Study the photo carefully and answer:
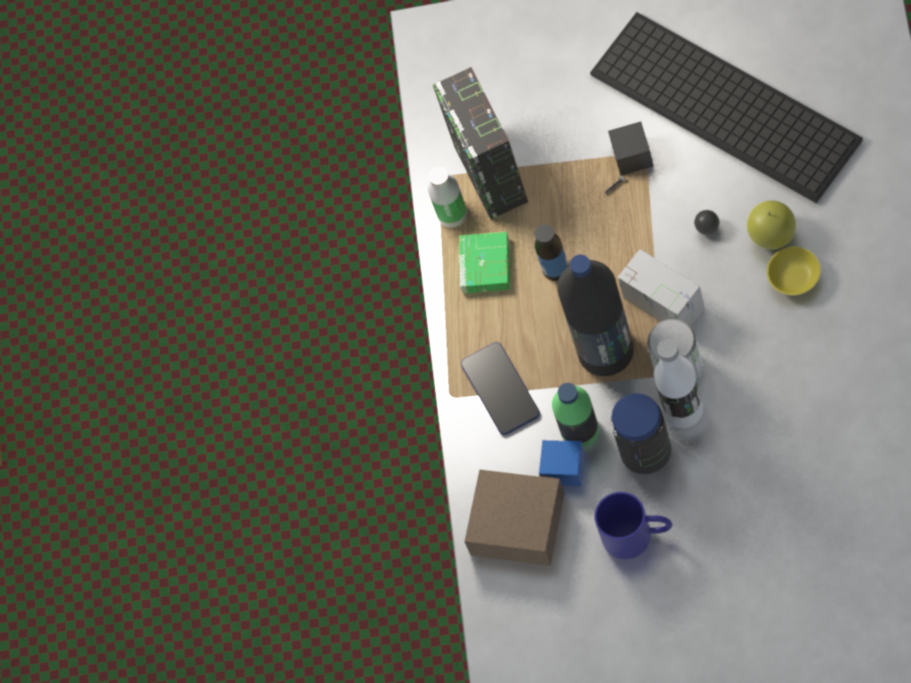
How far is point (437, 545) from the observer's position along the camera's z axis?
6136mm

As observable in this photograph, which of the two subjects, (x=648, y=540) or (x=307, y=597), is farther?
(x=307, y=597)

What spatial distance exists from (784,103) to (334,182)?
3.953 ft

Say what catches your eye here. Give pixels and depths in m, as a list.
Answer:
- mug (626, 525): 5.282 m
- bottle (575, 414): 5.253 m

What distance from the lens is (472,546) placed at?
17.277ft

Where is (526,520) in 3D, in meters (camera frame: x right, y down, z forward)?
(0.106, 0.268, 5.252)

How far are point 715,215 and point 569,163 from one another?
0.265 metres

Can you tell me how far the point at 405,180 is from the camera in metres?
6.444

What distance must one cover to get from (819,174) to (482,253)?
53.8cm

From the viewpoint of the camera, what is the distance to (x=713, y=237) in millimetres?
5460

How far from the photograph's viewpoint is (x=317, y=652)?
6089 millimetres

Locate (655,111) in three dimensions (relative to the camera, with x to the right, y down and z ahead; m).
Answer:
(0.316, -0.364, 5.563)

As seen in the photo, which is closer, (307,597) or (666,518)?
(666,518)

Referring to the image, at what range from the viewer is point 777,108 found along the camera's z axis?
217.30 inches

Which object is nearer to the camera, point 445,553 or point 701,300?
point 701,300

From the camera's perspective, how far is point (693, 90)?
5554 mm

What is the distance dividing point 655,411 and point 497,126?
0.515 metres

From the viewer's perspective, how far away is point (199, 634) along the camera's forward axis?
20.139 feet
